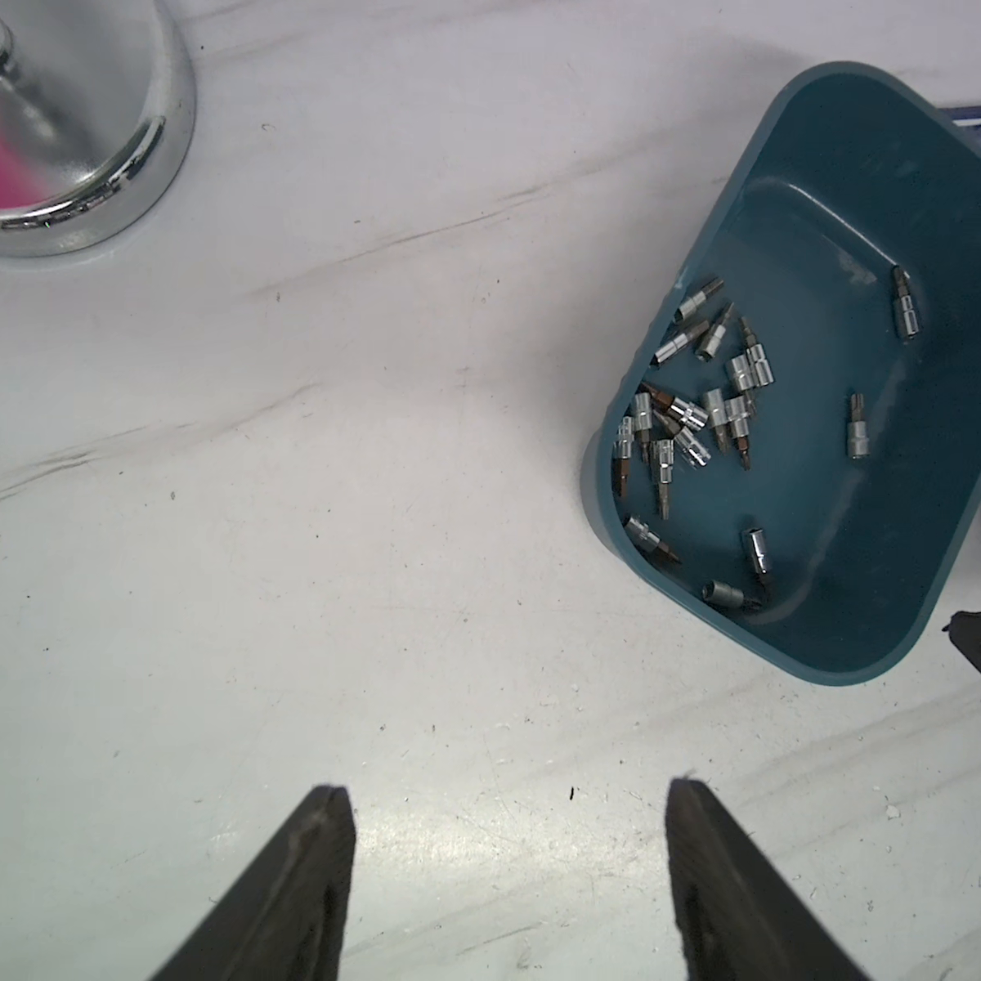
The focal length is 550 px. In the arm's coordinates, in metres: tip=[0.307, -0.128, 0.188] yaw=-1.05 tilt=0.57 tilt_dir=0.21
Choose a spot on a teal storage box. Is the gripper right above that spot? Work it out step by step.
Teal storage box: pixel (861, 189)
Where the gripper would land: (413, 627)
Gap right in the picture: about 0.238 m
Gap up in the picture: about 0.215 m
Picture right, in the arm's axes = (cos(yaw), sin(yaw)) = (cos(-1.05), sin(-1.05)) = (0.498, -0.867)
Picture up, in the arm's axes = (-sin(yaw), cos(yaw)) = (0.867, 0.498)
Move = gap right * picture right + gap up * picture up = 0.238 * (0.498, -0.867) + 0.215 * (0.867, 0.498) = (0.305, -0.099) m
Goal = tip + move = (0.307, -0.128) + (0.305, -0.099) = (0.612, -0.227) m
Distance to move = sqrt(0.305^2 + (-0.099)^2) = 0.321 m
Lined up (within 0.02 m)? 0.321 >= 0.02, so no
